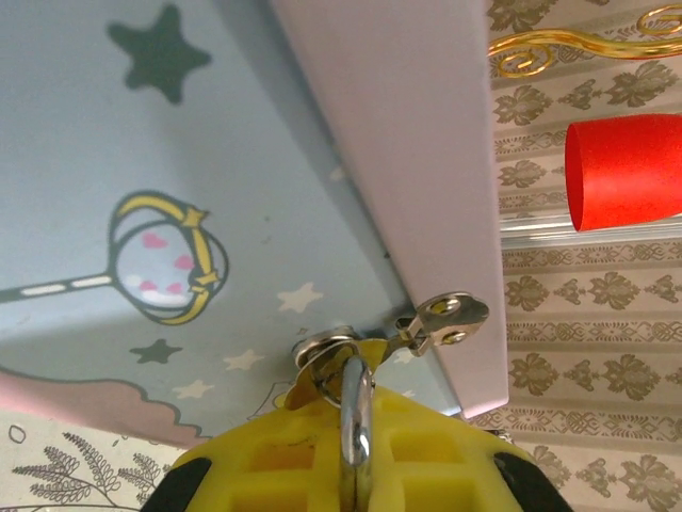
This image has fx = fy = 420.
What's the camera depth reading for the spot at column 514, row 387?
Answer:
66.7 cm
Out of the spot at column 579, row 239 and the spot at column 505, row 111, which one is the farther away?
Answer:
The spot at column 579, row 239
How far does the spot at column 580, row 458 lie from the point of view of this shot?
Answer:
59.2 cm
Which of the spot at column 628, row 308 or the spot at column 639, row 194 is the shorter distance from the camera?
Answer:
The spot at column 639, row 194
